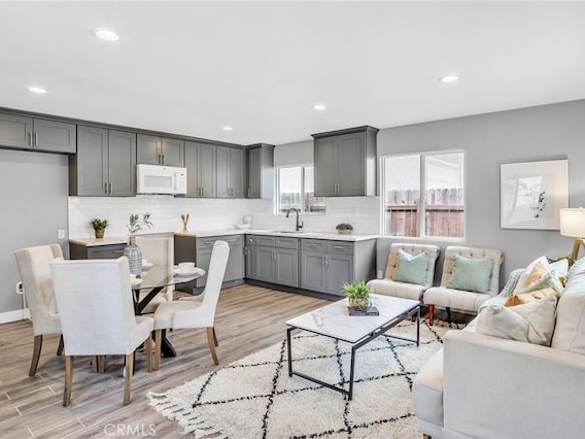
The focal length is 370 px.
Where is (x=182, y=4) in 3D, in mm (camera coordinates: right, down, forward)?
(-592, -1159, 2019)

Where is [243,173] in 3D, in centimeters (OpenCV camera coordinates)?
(-89, -83, 680)

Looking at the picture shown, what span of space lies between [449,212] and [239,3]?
3769 mm

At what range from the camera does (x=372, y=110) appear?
4244 mm

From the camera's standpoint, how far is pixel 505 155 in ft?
14.0

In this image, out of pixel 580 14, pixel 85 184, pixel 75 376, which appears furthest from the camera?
pixel 85 184

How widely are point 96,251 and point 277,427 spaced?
3420 mm

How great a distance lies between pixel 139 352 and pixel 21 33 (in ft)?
8.69

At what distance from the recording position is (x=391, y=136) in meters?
5.17

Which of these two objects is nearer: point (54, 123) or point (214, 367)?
point (214, 367)

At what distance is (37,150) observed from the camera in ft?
14.7

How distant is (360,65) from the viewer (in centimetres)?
287

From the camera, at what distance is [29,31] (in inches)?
90.9

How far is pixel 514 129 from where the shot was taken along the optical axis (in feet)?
13.7

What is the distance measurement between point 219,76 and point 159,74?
0.49m

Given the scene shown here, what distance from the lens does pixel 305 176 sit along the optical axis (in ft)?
20.9

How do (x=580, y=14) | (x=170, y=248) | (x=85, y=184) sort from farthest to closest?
(x=85, y=184) → (x=170, y=248) → (x=580, y=14)

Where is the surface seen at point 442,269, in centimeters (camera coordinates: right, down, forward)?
(187, 63, 467)

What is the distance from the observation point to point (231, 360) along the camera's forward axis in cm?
322

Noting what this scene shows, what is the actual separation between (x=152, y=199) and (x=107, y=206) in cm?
71

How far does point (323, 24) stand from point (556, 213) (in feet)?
10.8

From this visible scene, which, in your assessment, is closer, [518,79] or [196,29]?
[196,29]

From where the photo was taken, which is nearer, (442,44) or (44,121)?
(442,44)
